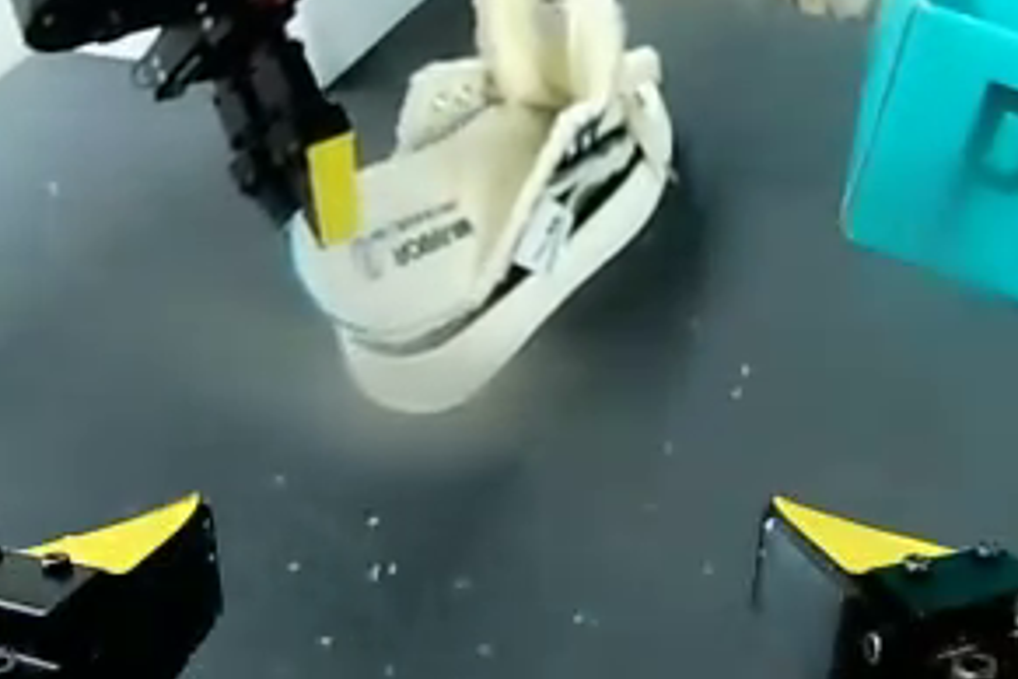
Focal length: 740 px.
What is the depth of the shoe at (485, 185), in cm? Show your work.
True span ≈ 12.3 cm
Edge pixels: (400, 123), (597, 268)
Span in pixels = √((597 − 400)² + (268 − 123)²) = 245 px
Distance = focal length × true span ÷ span in pixels = 740 × 12.3 ÷ 245 = 37.2 cm
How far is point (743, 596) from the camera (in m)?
0.264
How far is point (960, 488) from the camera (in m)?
0.283
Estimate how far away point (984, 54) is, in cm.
28.3
